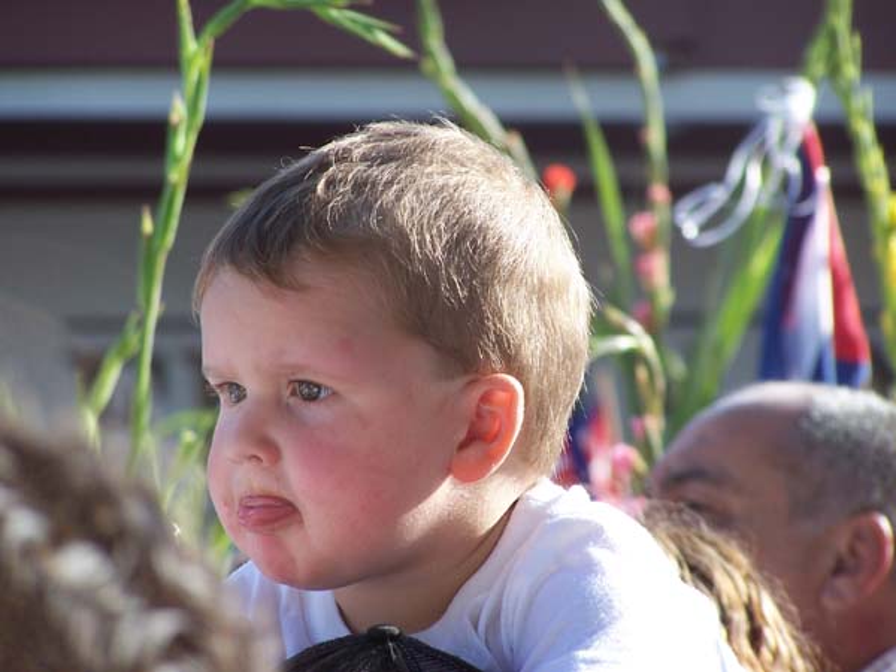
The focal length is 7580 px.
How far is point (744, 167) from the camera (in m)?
4.627
